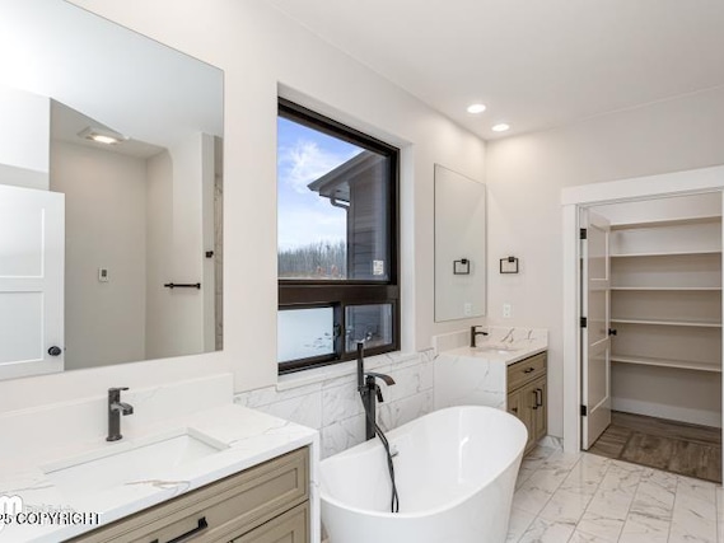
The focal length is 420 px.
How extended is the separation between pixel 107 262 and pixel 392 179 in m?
1.97

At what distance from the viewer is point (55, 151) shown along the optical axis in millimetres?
1445

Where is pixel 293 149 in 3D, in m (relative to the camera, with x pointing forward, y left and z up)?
(2.40, 0.38, 0.69)

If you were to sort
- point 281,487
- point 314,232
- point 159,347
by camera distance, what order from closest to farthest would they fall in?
point 281,487, point 159,347, point 314,232

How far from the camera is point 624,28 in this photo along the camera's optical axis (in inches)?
86.8

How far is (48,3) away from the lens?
1439 mm

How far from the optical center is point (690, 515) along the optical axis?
2490mm

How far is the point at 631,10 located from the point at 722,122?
140cm

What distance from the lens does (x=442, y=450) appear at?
270cm

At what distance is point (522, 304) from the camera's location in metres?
3.69

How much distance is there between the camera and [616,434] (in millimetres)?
3838

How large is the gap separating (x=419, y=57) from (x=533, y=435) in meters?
2.84

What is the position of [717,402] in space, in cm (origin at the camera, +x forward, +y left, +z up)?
(399, -340, -125)

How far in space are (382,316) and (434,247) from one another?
0.68 metres

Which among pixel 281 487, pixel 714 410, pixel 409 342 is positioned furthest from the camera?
pixel 714 410

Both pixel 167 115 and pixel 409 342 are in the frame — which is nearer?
pixel 167 115

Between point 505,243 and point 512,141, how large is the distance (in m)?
0.92

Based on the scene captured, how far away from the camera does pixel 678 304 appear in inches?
165

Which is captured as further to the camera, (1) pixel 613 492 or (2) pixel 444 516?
(1) pixel 613 492

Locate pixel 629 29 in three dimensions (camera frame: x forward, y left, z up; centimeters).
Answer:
(222, -141, 128)

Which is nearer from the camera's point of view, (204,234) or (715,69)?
(204,234)

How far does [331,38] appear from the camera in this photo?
2335mm

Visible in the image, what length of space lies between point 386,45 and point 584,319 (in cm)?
262
